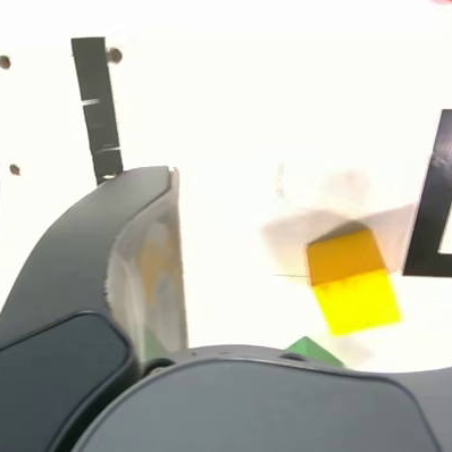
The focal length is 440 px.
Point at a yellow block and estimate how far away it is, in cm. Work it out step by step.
Position in the image: (349, 274)
Endpoints: (337, 238), (365, 328)
Size in pixels = √((365 - 337)² + (328 - 238)²) = 94 px
True size ≈ 5.4 cm
Distance from the camera = focal length · true size / size in pixels = 440 · 5.4 / 94 = 25.3 cm
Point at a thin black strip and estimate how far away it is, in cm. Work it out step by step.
Position in the image: (89, 50)
Endpoints: (84, 112), (113, 107)
Size in pixels = √((113 - 84)² + (112 - 107)²) = 29 px
True size ≈ 1.7 cm
Distance from the camera = focal length · true size / size in pixels = 440 · 1.7 / 29 = 25.8 cm
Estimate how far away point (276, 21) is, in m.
0.215
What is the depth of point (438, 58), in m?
0.212
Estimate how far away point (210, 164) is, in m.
0.258
